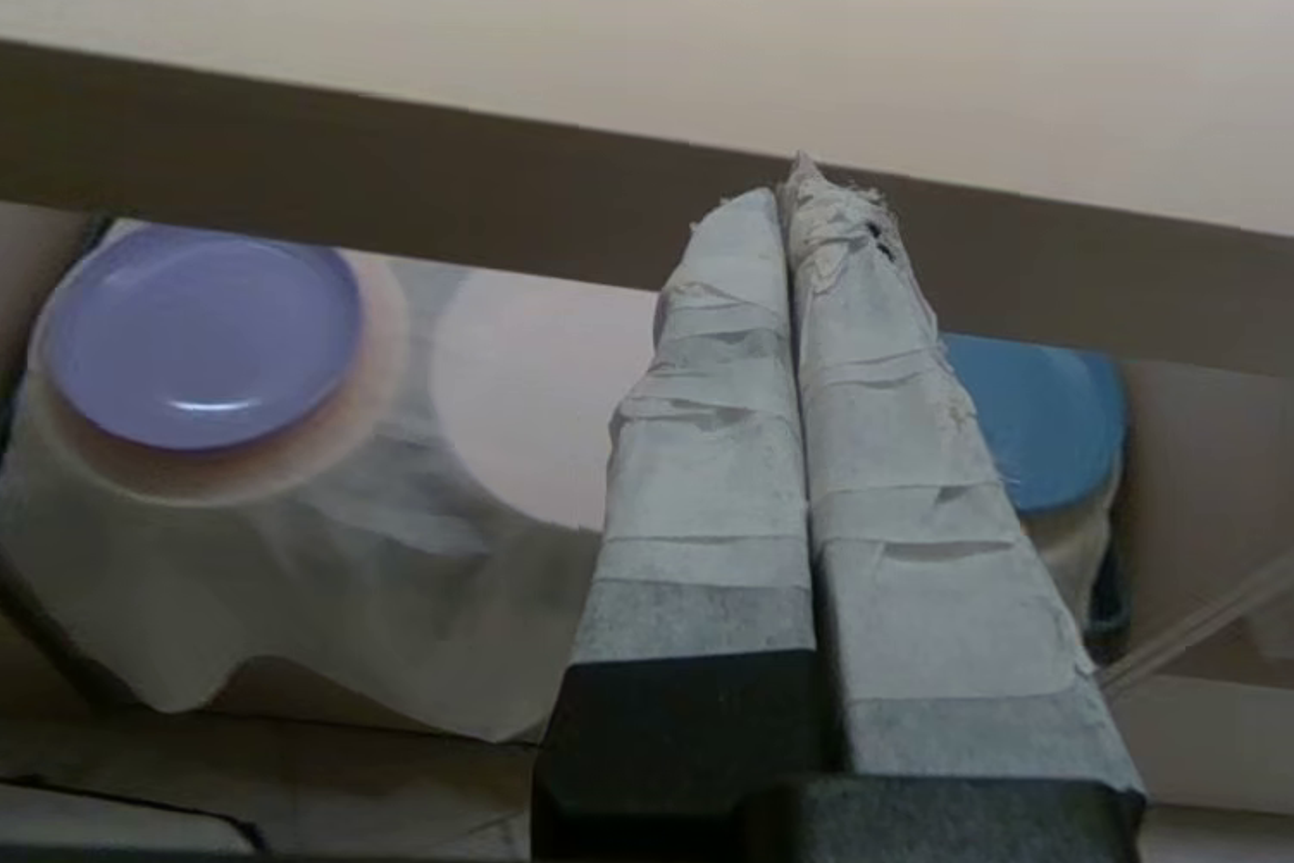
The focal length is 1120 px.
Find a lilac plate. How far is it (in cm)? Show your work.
Location: (202, 328)
Edges: (48, 322), (354, 360)
Apparent span = sqrt((354 - 48)^2 + (360 - 322)^2) = 308 px
Physical span ≈ 19.6 cm
Depth = focal length * physical span / apparent span = 1120 * 19.6 / 308 = 71.3 cm
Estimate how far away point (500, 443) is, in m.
0.74
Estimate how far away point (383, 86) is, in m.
0.35
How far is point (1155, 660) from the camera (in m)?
0.79
